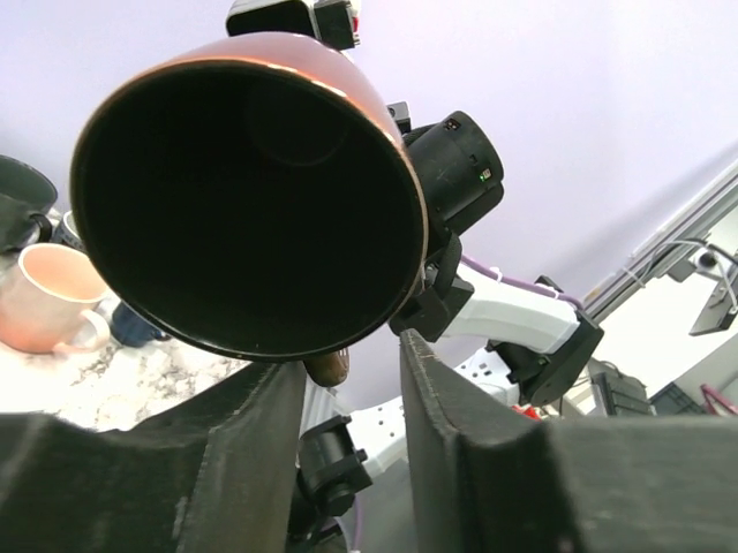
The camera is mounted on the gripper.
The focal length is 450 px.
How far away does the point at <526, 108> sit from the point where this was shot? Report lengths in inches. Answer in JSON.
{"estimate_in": 26.0}

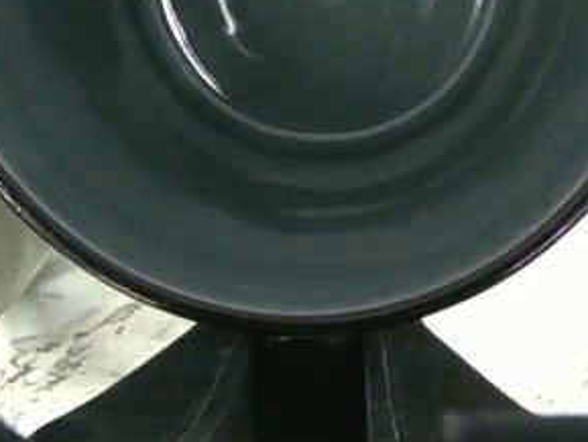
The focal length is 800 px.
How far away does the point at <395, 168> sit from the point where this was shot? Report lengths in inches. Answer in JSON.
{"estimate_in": 4.9}

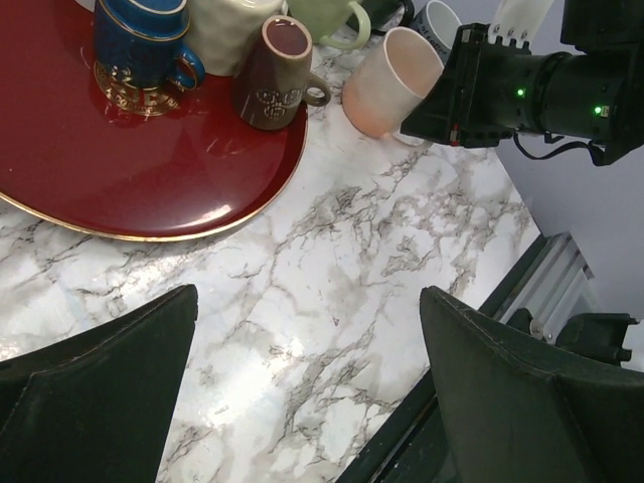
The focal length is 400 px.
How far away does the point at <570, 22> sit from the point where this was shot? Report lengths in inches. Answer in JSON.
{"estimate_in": 10.0}

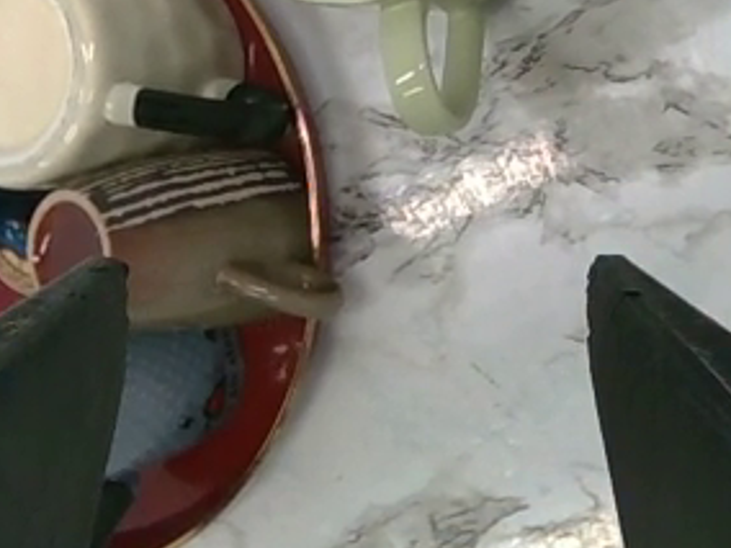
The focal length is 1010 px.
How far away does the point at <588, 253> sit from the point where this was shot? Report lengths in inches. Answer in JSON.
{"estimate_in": 13.8}

